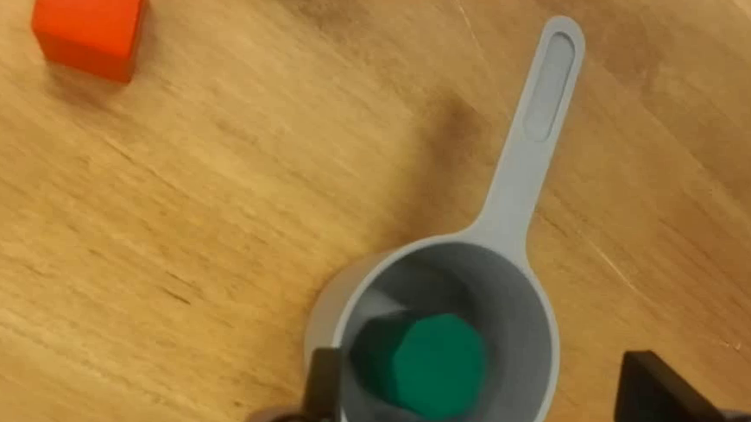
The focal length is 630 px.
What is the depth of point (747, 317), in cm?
34.3
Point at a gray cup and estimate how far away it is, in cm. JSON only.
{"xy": [458, 273], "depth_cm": 24.8}
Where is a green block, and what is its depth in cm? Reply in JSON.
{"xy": [416, 353], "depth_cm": 21.7}
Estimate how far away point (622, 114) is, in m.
0.30
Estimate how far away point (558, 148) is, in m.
0.29
